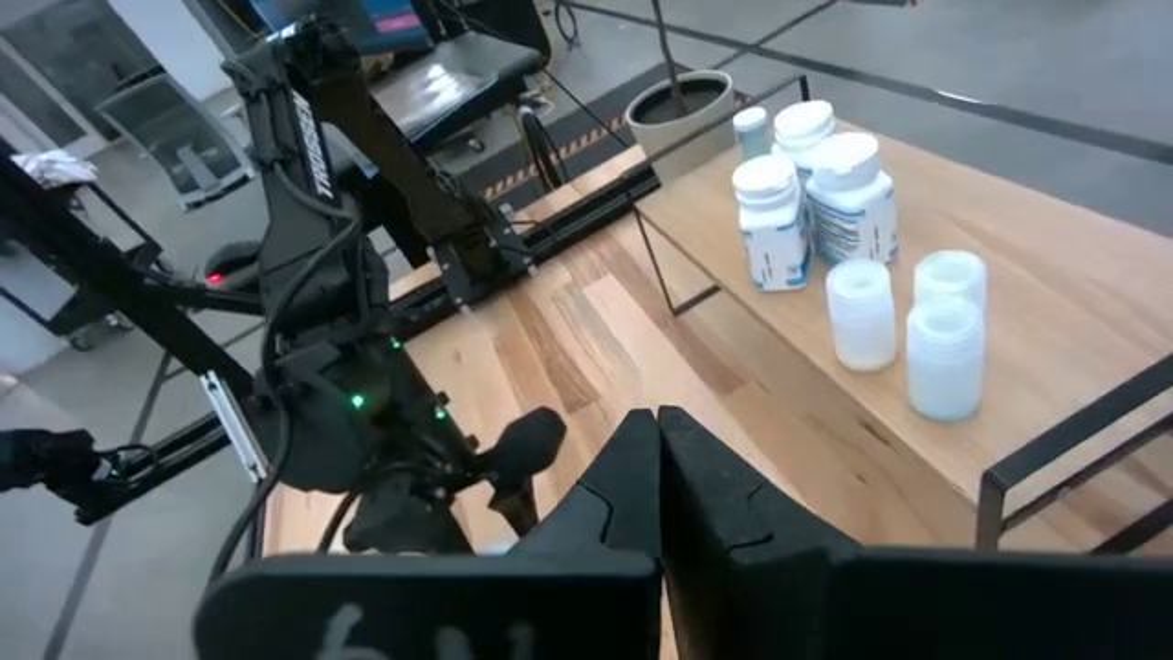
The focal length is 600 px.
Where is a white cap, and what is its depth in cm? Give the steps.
Position in the image: (803, 121)
Endpoints: (776, 132), (832, 112)
Apparent size = sqrt((832 - 776)^2 + (132 - 112)^2) = 59 px
Physical size ≈ 3.9 cm
Depth = focal length * physical size / apparent size = 600 * 3.9 / 59 = 39.7 cm
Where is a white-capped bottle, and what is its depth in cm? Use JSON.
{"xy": [946, 319], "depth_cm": 28.2}
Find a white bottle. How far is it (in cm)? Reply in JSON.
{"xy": [849, 186], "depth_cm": 36.3}
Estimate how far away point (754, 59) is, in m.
3.331
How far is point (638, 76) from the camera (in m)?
3.688
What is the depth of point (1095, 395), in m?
0.286
